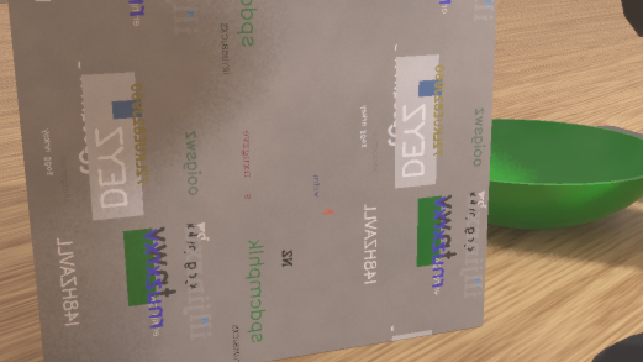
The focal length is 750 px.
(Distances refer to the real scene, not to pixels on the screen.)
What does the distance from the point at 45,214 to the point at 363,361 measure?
0.466 ft

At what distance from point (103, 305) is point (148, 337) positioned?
0.023m

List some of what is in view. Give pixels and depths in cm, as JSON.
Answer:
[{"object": "bowl", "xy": [567, 163], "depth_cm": 54.5}]

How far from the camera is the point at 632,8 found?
203 mm

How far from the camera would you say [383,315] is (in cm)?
32.8

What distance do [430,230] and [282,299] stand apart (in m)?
0.070

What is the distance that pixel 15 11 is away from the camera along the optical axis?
24.8cm

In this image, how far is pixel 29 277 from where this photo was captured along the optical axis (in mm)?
399

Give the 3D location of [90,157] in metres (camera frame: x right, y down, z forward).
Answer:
(-0.084, -0.008, 0.270)

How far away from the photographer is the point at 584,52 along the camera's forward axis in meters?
1.284

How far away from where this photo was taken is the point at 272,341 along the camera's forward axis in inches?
12.38

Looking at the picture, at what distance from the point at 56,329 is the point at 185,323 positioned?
0.162ft

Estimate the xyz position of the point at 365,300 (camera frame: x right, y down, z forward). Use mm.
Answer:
(19, 51, 323)

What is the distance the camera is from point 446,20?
300 mm

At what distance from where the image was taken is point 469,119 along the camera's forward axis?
0.315m
